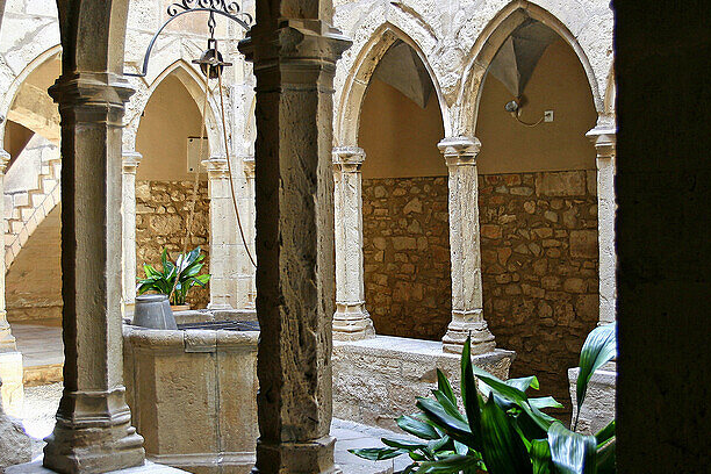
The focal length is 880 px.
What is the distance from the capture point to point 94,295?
337 centimetres

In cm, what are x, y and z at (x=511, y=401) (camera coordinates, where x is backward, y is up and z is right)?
(-204, -38, 36)

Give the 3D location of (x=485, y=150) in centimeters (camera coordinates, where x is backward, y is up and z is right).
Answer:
(-926, 91, 137)

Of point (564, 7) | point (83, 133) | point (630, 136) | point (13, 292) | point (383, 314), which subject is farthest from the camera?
point (13, 292)

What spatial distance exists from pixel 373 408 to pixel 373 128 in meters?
4.17

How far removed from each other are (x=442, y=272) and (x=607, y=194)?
349 centimetres

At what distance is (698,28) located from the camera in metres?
1.38

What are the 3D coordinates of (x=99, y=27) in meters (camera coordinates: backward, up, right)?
(-3.40, 0.80, -0.97)

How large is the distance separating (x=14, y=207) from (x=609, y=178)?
6753 mm

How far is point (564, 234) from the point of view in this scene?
8.41m

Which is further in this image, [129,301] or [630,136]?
[129,301]

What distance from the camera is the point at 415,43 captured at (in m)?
7.50

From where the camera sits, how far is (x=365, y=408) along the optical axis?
7333 mm

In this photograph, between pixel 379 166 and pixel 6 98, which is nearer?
pixel 6 98

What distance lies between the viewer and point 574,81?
8614 mm

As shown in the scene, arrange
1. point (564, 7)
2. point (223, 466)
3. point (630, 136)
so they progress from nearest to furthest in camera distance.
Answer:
point (630, 136), point (223, 466), point (564, 7)

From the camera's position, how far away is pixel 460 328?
694 centimetres

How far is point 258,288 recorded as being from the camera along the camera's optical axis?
265 centimetres

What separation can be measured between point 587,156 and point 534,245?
3.30 feet

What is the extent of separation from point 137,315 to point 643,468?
4.42 meters

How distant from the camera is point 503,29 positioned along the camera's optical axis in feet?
22.9

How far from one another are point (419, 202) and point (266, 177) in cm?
736

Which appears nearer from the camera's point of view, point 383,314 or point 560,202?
point 560,202
